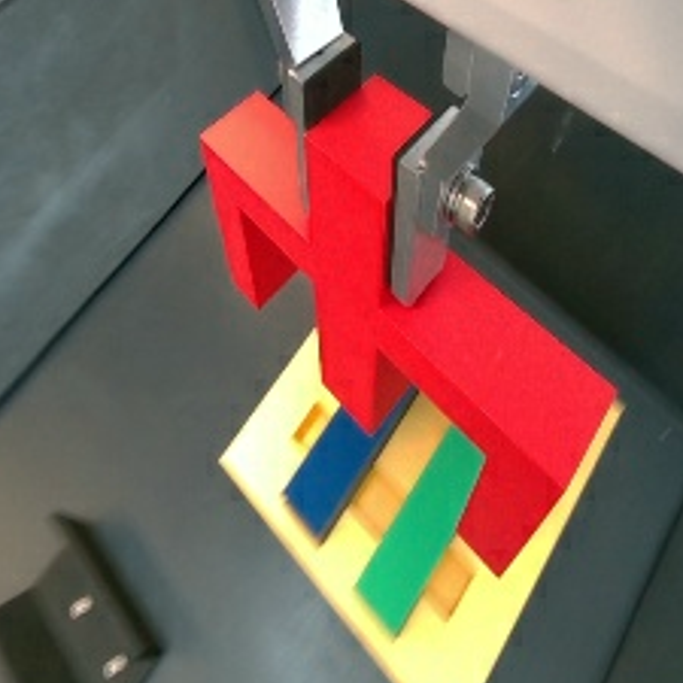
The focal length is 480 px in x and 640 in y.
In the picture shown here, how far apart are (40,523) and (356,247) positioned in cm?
44.2

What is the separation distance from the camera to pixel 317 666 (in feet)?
1.267

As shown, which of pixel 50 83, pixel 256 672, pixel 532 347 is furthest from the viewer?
pixel 50 83

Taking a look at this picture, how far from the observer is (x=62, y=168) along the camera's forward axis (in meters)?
0.485

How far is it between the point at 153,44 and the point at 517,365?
0.521 meters

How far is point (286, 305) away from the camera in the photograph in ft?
1.612

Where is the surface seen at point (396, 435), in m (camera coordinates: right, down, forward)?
(0.044, 0.057, 0.384)

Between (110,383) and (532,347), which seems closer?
(532,347)

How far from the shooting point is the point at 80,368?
0.488 meters

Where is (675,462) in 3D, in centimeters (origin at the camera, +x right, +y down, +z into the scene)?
(29.3, 8.0, 41.1)

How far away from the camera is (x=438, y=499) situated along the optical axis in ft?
1.114

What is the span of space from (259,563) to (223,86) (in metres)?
0.399

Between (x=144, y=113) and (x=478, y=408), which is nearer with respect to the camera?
(x=478, y=408)

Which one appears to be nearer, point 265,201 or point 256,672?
point 265,201

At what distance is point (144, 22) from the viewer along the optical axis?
1.665 feet

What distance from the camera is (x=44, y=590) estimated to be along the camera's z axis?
0.415 metres

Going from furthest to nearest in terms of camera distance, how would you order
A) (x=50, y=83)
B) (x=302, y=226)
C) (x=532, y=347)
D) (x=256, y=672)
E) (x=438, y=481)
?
(x=50, y=83) > (x=256, y=672) > (x=438, y=481) > (x=302, y=226) > (x=532, y=347)

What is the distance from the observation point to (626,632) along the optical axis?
14.78 inches

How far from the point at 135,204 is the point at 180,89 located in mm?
111

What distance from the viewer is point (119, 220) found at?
1.683 ft

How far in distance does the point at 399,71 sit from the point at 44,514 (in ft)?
1.524

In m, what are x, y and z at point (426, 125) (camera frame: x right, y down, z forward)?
(0.023, -0.044, 0.129)

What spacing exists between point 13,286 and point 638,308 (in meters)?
0.590
